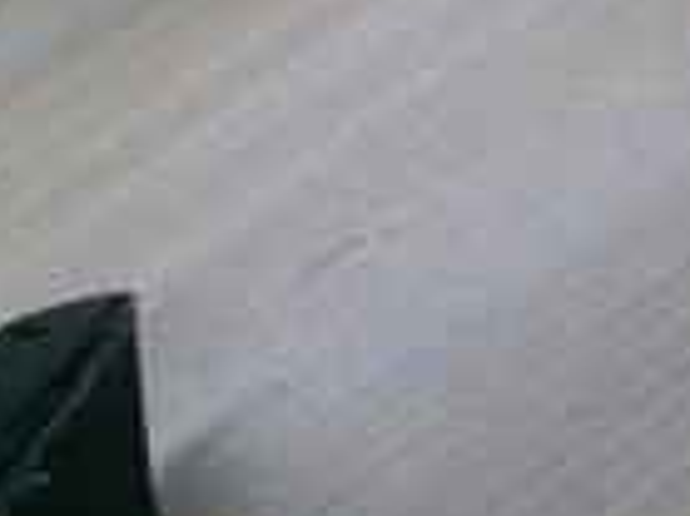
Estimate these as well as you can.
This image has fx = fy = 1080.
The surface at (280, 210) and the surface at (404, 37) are 28 mm apart.
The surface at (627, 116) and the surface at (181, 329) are 56 mm apart.
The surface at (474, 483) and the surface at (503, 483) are 3 mm apart.
